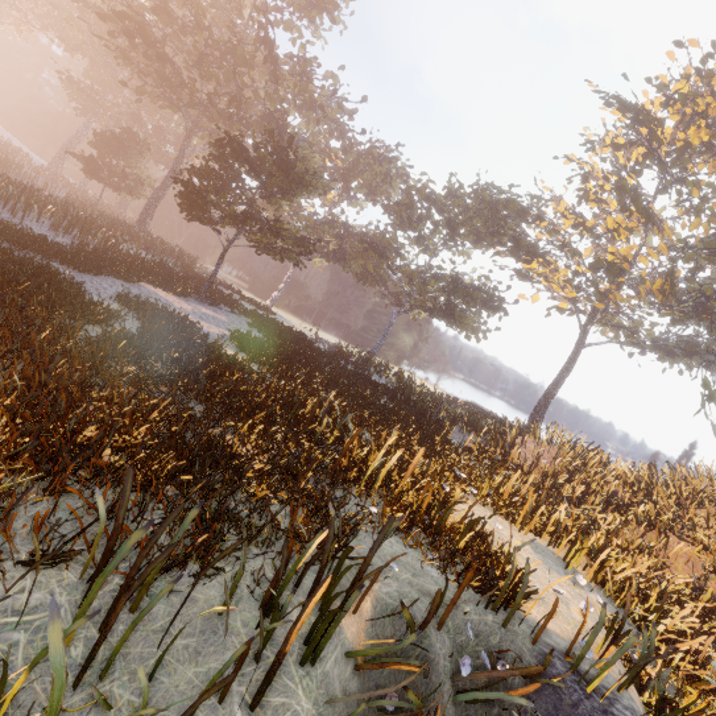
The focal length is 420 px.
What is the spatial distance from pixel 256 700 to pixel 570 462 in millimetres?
17061

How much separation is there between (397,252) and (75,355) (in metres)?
27.3

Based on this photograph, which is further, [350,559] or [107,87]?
[107,87]

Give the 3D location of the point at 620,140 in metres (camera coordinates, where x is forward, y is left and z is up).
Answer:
(30.65, -19.99, 16.59)

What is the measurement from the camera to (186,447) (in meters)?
6.09

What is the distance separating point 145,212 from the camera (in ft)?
107

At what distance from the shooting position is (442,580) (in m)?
6.55

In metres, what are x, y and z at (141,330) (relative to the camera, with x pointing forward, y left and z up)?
(10.62, 5.33, 0.71)

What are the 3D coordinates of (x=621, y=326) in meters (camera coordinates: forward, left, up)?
(38.72, -24.85, 3.03)

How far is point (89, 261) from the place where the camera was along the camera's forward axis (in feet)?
49.1

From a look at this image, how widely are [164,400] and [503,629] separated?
6363 millimetres

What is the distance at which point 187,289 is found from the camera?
19.9m

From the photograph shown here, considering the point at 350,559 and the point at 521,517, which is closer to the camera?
the point at 350,559

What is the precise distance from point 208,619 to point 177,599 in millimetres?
342

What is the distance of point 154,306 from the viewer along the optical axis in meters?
13.5

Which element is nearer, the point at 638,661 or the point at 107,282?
the point at 638,661

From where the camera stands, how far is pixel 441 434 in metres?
16.5

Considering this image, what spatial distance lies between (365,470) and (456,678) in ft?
13.3

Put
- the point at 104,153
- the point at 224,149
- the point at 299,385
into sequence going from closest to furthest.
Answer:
the point at 299,385 < the point at 224,149 < the point at 104,153

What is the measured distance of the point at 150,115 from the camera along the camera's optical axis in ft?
156

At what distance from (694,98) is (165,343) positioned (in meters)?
37.6

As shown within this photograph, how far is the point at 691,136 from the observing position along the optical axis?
29.2 meters

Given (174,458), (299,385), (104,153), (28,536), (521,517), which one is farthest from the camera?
(104,153)
